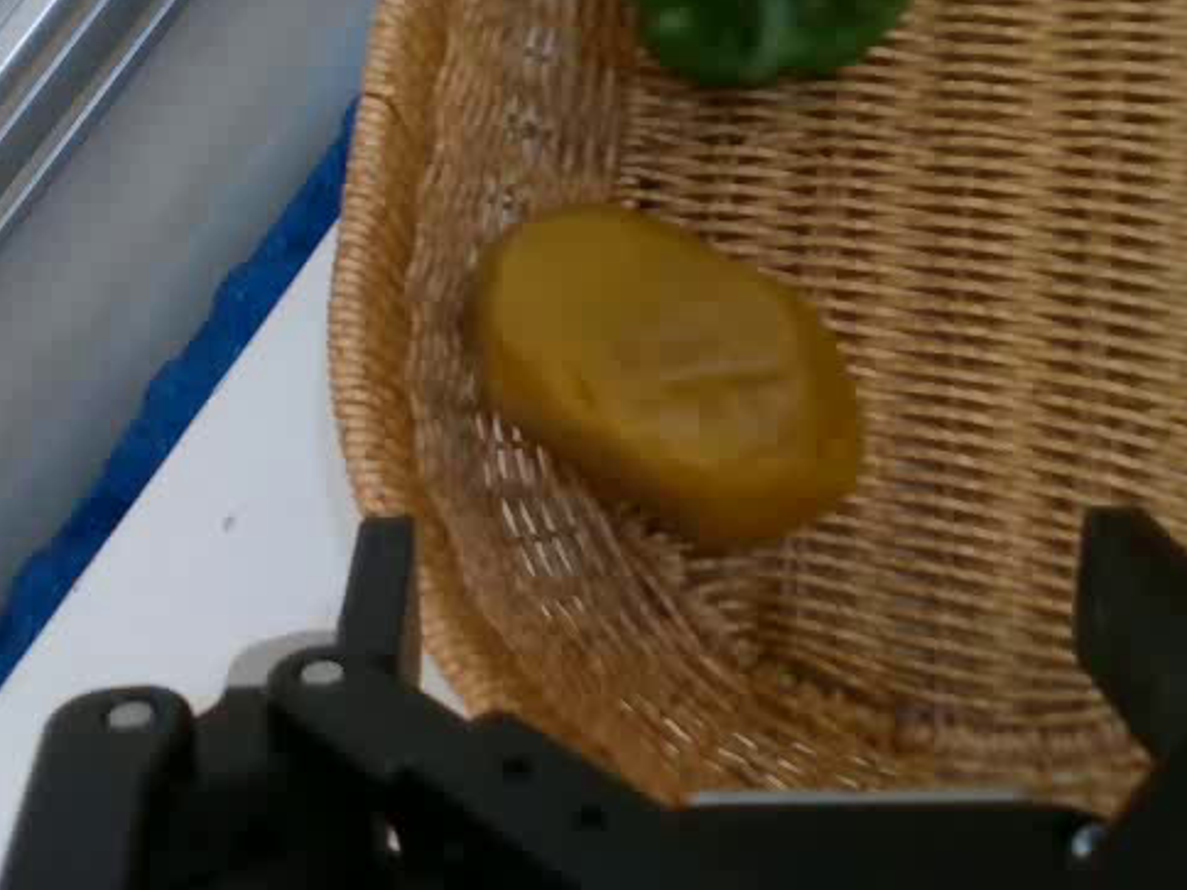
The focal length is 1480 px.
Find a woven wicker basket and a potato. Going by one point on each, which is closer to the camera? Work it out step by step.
Woven wicker basket: at (1006, 204), depth ≈ 34.3 cm
Potato: at (663, 364), depth ≈ 30.1 cm
Compare the depths: 30.1 < 34.3
Closer to the camera: potato
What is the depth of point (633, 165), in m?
0.36
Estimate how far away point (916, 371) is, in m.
0.34
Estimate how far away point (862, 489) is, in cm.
33.2
